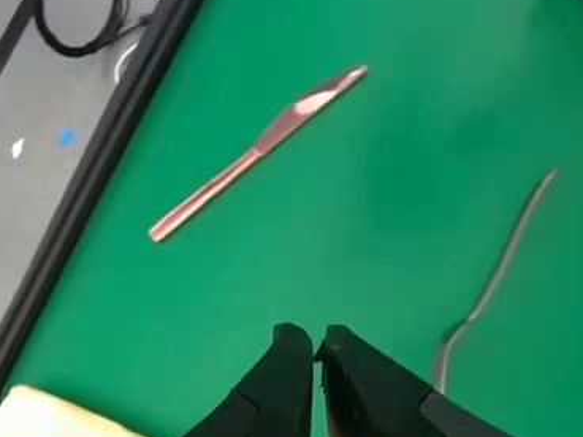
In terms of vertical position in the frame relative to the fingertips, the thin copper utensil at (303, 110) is further up.
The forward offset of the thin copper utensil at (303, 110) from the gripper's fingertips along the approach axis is 35.8 centimeters.
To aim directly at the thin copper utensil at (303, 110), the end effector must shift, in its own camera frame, up.
